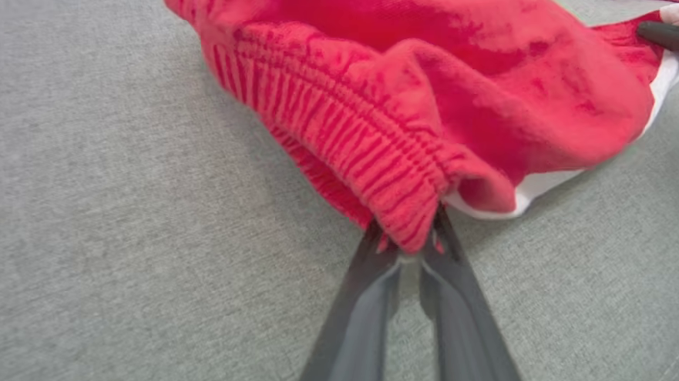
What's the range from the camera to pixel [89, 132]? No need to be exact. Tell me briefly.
The depth is 160 millimetres.
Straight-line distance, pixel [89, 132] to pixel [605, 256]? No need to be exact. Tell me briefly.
approx 226 millimetres
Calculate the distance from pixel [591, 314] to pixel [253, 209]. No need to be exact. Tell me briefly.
About 142 millimetres apart.
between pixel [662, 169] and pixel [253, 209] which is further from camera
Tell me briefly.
It would be pixel [662, 169].
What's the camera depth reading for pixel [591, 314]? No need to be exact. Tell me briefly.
It's about 141 millimetres away.
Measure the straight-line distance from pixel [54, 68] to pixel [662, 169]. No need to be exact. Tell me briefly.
Roughly 319 millimetres in a straight line.
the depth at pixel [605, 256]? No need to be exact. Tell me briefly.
I'd estimate 155 millimetres.
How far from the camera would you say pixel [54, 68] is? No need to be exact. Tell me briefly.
181 millimetres.
